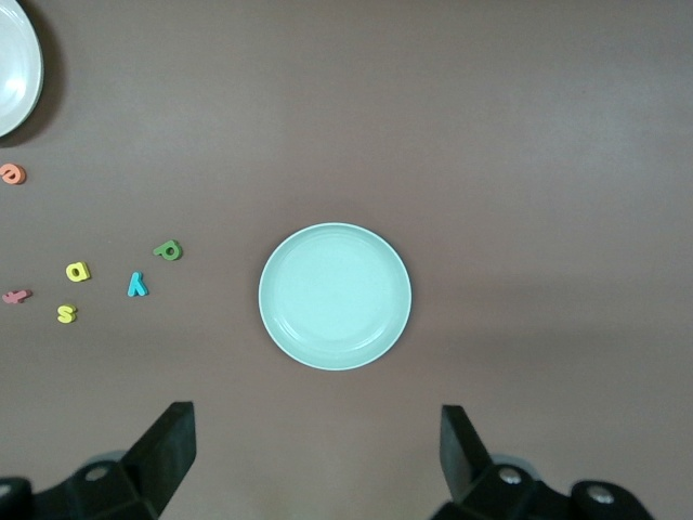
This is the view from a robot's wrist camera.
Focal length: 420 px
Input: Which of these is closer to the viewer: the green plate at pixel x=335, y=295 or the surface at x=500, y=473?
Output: surface at x=500, y=473
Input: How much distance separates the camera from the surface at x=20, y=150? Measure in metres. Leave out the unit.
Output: 0.538
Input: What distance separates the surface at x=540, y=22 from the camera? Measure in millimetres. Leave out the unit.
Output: 507
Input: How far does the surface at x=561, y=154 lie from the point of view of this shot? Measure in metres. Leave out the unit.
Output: 0.536
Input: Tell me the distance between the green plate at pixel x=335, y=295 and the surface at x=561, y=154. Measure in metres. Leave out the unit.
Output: 0.346
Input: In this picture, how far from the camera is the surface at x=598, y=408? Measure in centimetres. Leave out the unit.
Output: 59.8
